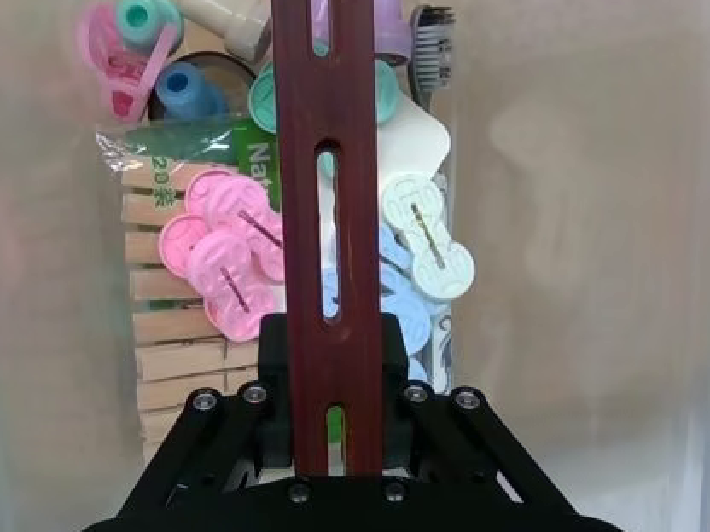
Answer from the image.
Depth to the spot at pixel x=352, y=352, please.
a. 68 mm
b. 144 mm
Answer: b
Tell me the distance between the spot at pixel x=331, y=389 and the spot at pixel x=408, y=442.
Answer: 23 mm
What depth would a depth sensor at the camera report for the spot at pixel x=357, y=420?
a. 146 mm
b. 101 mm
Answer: a
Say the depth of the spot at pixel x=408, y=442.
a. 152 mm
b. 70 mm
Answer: a
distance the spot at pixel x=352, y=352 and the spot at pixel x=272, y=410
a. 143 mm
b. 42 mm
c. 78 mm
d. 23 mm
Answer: d
